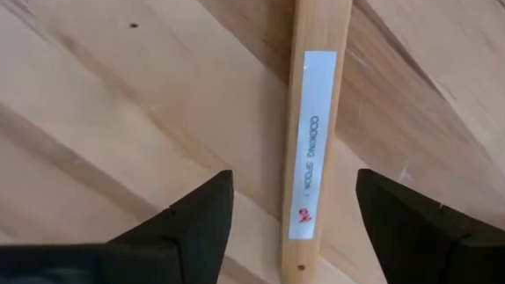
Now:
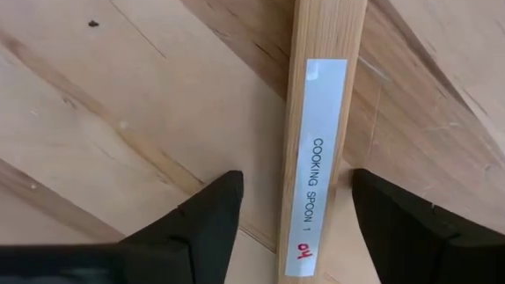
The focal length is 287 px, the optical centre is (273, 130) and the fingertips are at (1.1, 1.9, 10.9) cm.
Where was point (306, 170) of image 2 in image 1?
[304, 143]
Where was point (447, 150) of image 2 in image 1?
[423, 129]
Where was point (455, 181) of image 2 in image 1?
[431, 156]
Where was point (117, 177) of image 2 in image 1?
[148, 154]
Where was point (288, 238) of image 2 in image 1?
[290, 206]
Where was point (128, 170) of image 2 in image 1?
[157, 148]
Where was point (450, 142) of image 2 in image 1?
[425, 122]
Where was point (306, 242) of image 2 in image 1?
[306, 207]
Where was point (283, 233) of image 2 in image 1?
[286, 201]
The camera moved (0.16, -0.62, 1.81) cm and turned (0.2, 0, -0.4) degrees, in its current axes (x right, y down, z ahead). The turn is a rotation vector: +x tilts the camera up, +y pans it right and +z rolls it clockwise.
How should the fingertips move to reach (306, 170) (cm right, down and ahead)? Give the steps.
Match in image 1: (304, 143)
Lens distortion: small
With the camera's turn undone = (304, 143) rotated by (-0.2, 0, 0.4) degrees = (304, 144)
Parallax in y = 144 - 170 = -26 px
Pixels from centre = 144 - 130 = 14 px
Depth = (focal length * move down - pixels from centre * move ahead) / parallax = (287 * (-0.62) - 14 * 1.81) / (-26) = (-177.94 - 25.34) / (-26) = -203.28 / (-26) = 7.8 cm
Right of the camera = (x - centre x) * depth / focal length = (306 - 273) * 7.8 / 287 = 0.9 cm
Down from the camera = (y - centre y) * depth / focal length = (170 - 130) * 7.8 / 287 = 1.1 cm
From the fingertips = (right, down, depth) - fingertips = (0.9, 1.1, 7.8) - (1.1, 1.9, 10.9) = (-0.2, -0.8, -3.1) cm
If I closed now, would that point be between the fingertips? no
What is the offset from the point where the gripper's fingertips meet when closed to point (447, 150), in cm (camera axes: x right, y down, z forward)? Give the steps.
Match in image 1: (423, 129)
Lens distortion: small
With the camera's turn undone = (423, 129) rotated by (-0.2, 0, 0.4) degrees = (423, 131)
Parallax in x = 423 - 447 = -24 px
Pixels from centre = 423 - 273 = 150 px
Depth = (focal length * move right - pixels from centre * move ahead) / parallax = (287 * 0.16 - 150 * 1.81) / (-24) = (45.92 - 271.5) / (-24) = -225.58 / (-24) = 9.4 cm
Right of the camera = (x - centre x) * depth / focal length = (447 - 273) * 9.4 / 287 = 5.7 cm
Down from the camera = (y - centre y) * depth / focal length = (150 - 130) * 9.4 / 287 = 0.7 cm
From the fingertips = (right, down, depth) - fingertips = (5.7, 0.7, 9.4) - (1.1, 1.9, 10.9) = (4.6, -1.2, -1.5) cm
If I closed now, would that point be between the fingertips? maybe
